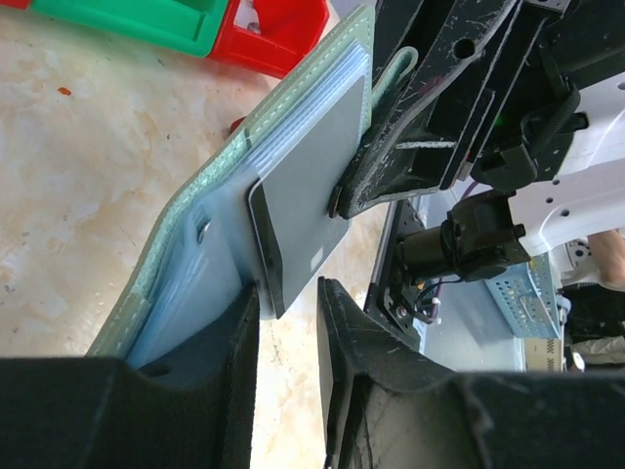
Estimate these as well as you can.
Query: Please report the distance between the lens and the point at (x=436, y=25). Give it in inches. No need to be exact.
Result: I'd say 7 inches.
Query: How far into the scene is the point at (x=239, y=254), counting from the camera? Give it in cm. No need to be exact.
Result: I'd say 12 centimetres.
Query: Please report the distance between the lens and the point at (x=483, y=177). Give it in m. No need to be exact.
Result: Roughly 0.31 metres.
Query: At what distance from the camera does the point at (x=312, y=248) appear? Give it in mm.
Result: Looks like 160 millimetres.
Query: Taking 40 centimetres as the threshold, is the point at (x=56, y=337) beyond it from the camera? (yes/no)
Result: No
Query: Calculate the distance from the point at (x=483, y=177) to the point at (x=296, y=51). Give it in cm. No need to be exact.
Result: Close to 21 centimetres.
